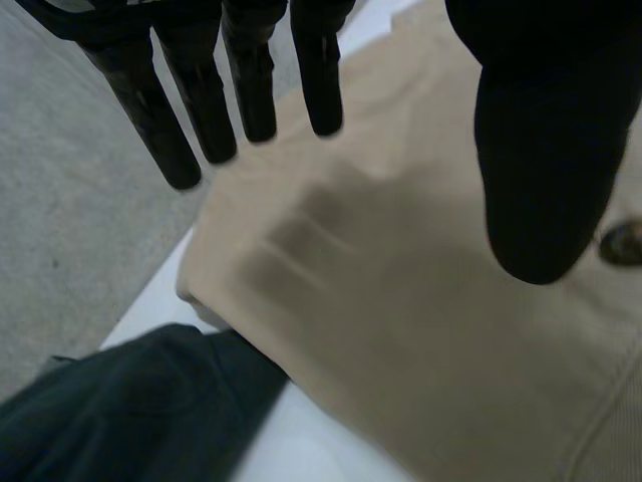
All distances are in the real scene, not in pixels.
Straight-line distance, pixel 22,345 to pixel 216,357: 393 millimetres.
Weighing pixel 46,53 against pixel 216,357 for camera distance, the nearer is pixel 216,357.
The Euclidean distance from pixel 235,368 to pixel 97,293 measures 383 millimetres.
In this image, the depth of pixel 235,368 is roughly 191 millimetres.
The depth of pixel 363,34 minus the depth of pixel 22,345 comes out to 102 millimetres.
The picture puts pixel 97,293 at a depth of 491 millimetres.
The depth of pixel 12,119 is 435 millimetres.
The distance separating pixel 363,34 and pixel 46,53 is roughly 397 millimetres.
